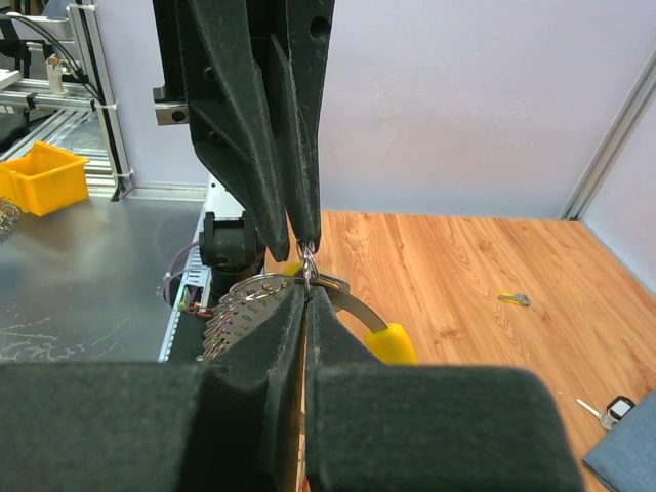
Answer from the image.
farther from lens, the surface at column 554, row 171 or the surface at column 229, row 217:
the surface at column 554, row 171
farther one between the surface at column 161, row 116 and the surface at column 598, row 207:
the surface at column 598, row 207
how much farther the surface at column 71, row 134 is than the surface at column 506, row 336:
37.9 centimeters
